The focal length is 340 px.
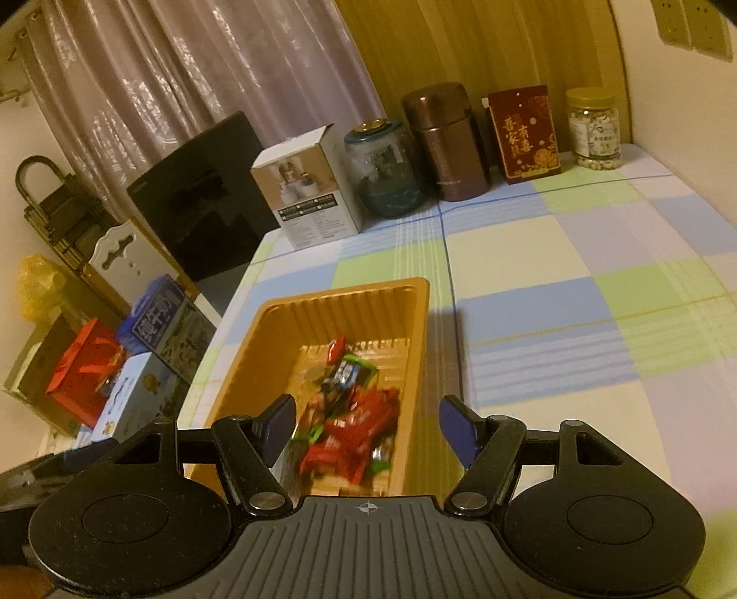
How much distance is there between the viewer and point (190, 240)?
85.9 centimetres

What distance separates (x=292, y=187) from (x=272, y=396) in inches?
13.48

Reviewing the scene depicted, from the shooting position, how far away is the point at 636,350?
0.253 m

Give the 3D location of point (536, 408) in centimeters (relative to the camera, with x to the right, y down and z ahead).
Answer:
(14.9, 7.8, 26.7)

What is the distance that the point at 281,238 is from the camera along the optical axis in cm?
69.9

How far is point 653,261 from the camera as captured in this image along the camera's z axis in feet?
1.002

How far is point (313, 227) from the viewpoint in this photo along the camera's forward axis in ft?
1.929

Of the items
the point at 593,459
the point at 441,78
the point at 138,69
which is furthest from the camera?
the point at 138,69

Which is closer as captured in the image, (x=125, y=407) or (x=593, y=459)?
(x=593, y=459)

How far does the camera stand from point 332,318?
1.308 feet

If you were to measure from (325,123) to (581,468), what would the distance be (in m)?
1.544

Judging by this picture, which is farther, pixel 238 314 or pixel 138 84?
pixel 138 84

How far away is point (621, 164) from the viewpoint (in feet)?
1.481

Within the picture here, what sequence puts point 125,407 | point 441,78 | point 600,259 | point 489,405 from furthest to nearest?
point 125,407 > point 441,78 > point 600,259 > point 489,405

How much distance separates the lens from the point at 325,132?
502 mm

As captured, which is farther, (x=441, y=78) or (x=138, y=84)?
(x=138, y=84)

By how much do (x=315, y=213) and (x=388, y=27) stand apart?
36.2 cm

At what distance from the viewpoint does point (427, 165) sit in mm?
548

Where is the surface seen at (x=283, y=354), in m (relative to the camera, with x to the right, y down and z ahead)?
(-0.100, 0.043, 0.414)

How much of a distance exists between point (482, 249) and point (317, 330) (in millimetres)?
243

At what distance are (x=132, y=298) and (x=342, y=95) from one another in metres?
1.175

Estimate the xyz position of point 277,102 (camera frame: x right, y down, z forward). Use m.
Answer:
(-0.378, -0.929, 1.231)

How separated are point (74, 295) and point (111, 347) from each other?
89.8cm
